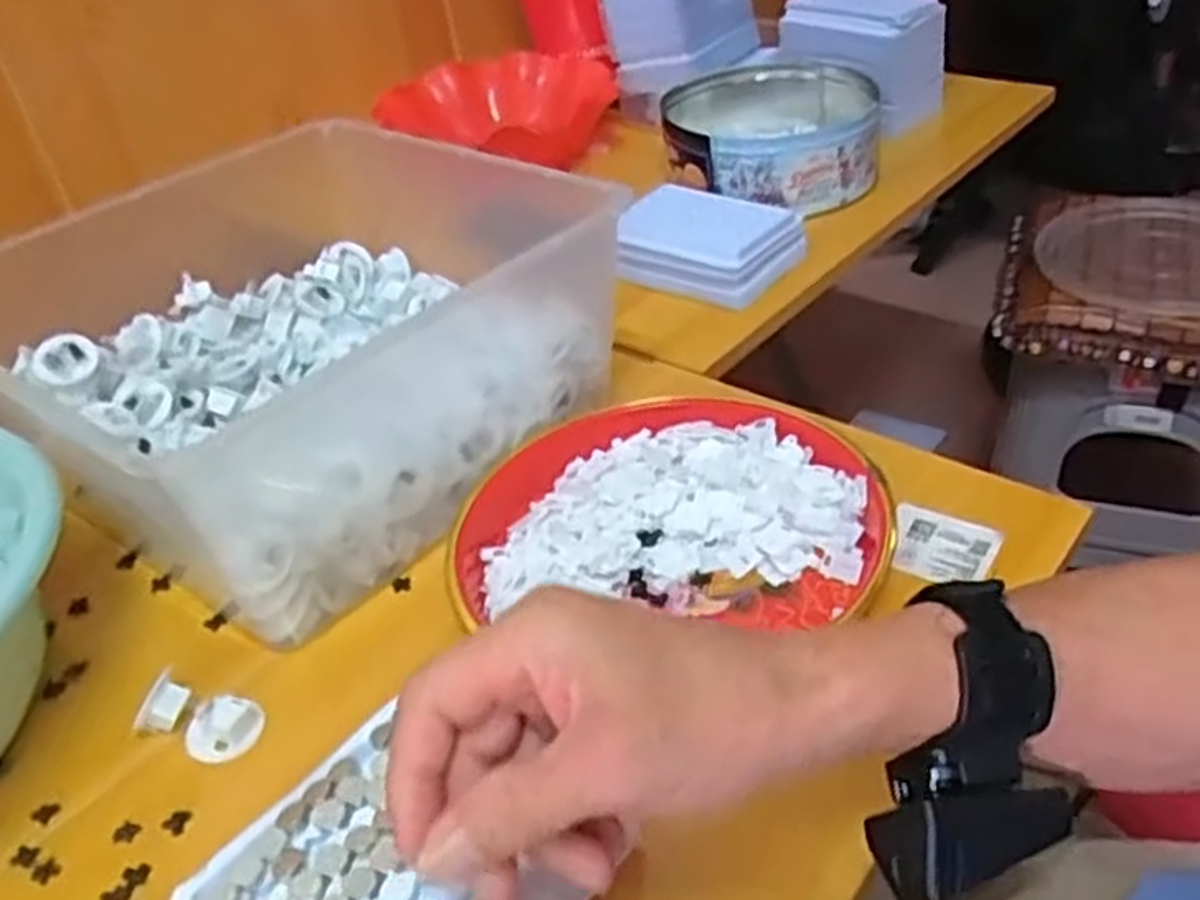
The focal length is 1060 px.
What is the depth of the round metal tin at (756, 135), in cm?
93.5
